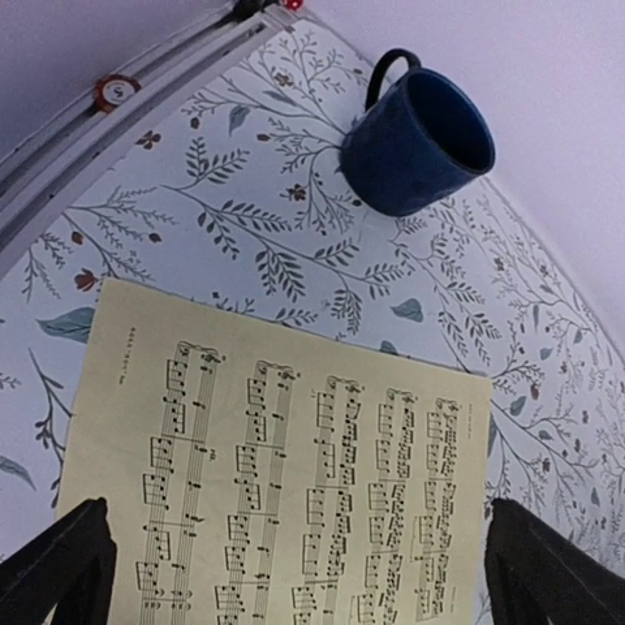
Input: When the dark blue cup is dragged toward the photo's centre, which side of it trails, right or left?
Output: Right
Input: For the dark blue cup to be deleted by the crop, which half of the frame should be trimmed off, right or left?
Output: Right
